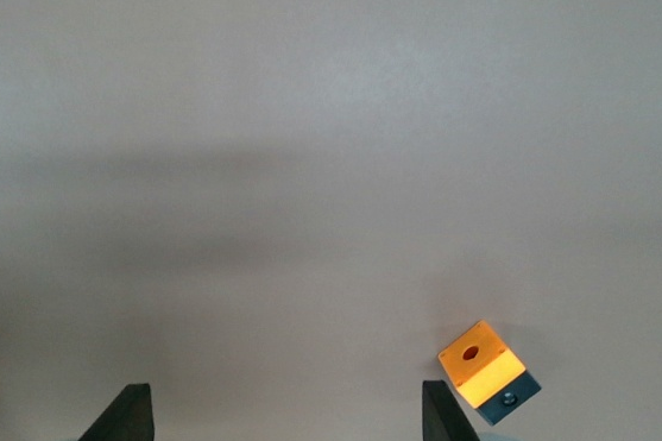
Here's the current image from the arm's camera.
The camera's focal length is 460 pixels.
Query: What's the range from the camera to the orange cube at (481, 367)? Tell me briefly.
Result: Estimated at 0.489 metres.
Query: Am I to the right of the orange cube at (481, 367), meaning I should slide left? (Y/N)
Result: N
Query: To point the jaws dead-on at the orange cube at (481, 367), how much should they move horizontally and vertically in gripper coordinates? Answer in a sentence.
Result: Move 0.189 metres to the right and 0.135 metres down.
